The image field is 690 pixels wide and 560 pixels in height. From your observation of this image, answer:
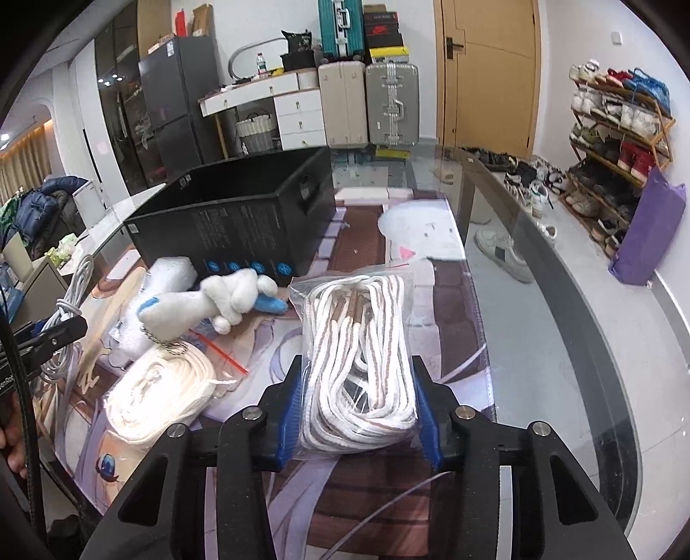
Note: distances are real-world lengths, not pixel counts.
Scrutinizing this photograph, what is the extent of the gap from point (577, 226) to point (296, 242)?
160.2 cm

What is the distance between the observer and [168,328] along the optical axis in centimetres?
12.7

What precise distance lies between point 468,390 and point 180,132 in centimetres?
252.4

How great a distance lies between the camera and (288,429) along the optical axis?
0.07 meters

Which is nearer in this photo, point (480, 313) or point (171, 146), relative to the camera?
point (480, 313)

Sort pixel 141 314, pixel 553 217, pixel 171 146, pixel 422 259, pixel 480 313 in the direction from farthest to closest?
pixel 171 146 → pixel 553 217 → pixel 422 259 → pixel 480 313 → pixel 141 314

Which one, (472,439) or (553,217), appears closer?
(472,439)

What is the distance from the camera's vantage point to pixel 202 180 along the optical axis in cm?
25.2

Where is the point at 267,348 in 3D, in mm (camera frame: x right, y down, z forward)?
(-56, 31, 157)

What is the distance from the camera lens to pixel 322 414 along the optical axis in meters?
0.09

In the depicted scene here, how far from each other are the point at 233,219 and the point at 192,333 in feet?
0.28

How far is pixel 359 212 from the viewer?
267 millimetres

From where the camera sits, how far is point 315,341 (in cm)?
11.7

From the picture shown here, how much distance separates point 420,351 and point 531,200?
1317 millimetres

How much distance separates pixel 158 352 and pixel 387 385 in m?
0.14

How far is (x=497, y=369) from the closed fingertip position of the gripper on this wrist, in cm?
8.7

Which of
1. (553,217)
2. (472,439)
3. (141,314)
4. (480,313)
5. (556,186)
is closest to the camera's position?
(472,439)

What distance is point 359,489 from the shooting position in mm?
97

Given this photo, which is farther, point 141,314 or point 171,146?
point 171,146

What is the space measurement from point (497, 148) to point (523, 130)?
342 millimetres

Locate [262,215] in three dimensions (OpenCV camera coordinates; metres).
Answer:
(-0.059, -0.051, 0.150)

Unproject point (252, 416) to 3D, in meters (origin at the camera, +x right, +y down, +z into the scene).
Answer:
(-0.033, 0.037, 0.072)

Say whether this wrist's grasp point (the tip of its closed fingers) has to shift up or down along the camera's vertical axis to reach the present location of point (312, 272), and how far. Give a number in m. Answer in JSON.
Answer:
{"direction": "up", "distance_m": 0.057}

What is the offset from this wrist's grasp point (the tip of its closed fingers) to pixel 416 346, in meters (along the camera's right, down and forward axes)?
(0.033, -0.008, 0.022)

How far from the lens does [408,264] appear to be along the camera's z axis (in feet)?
0.67

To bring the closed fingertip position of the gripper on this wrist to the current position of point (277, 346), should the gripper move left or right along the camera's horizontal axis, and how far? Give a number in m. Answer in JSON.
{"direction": "left", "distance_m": 0.051}

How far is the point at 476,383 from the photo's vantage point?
0.429ft
